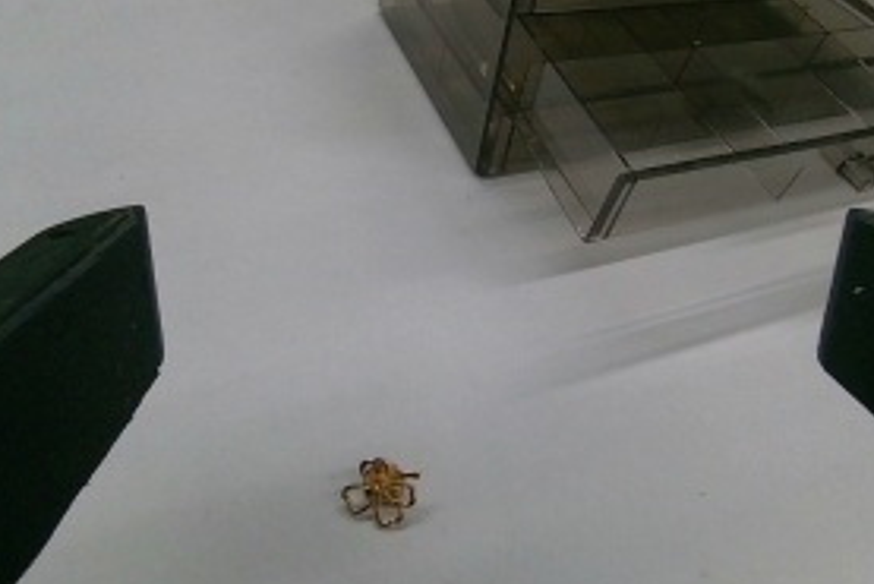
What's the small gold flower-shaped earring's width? 16 millimetres
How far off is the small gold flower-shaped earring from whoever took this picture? 180 millimetres
